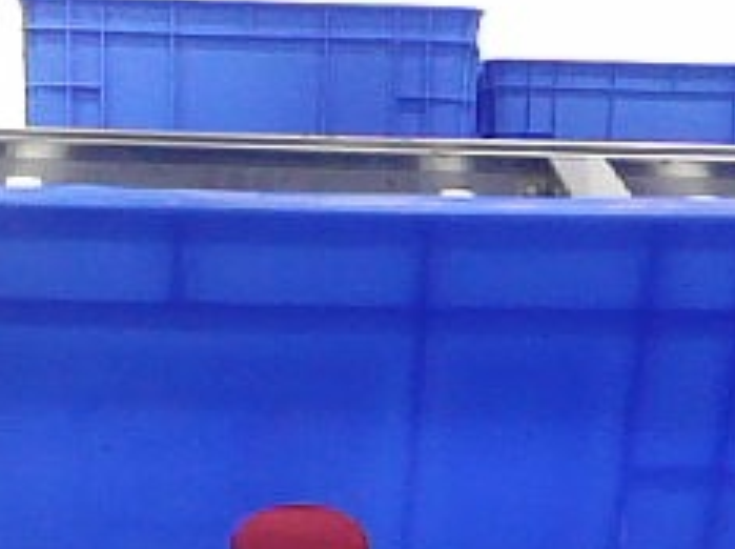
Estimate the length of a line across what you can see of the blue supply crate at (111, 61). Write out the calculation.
Actual size ≈ 43.6 cm
Edges: (27, 59), (475, 74)
Size in the image = √((475 - 27)² + (74 - 59)²) = 448 px
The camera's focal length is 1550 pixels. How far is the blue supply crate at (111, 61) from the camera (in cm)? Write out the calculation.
Depth = focal length × actual size / size in the image = 1550 × 43.6 / 448 = 150.8 cm
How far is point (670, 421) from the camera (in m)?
0.46
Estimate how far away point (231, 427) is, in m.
0.46
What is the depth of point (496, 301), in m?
0.44
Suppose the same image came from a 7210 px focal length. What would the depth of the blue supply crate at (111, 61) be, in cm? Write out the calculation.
Depth = focal length × actual size / size in the image = 7210 × 43.6 / 448 = 701.7 cm
